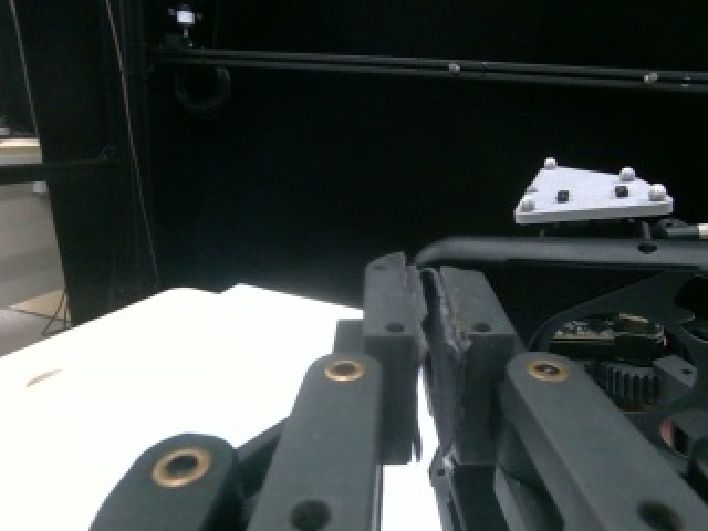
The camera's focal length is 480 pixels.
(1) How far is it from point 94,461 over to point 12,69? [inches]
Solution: 83.6 inches
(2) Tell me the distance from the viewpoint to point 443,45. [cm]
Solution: 129.4 centimeters
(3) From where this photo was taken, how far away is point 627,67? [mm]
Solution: 1154 millimeters
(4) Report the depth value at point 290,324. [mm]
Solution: 531 millimeters
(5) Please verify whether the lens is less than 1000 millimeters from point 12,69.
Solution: no
